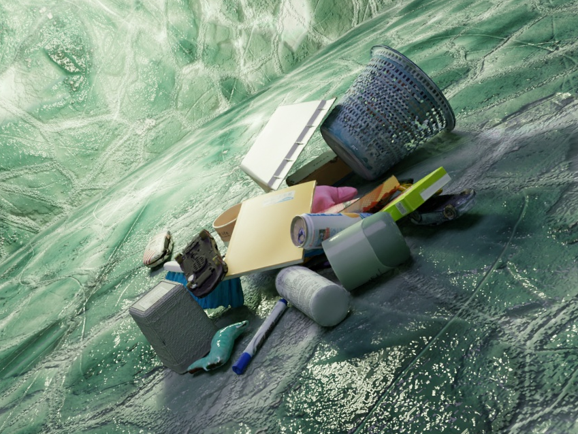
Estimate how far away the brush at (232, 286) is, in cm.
102.9
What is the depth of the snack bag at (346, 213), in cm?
104.7
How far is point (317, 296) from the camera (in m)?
0.868
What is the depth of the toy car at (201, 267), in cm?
98.8
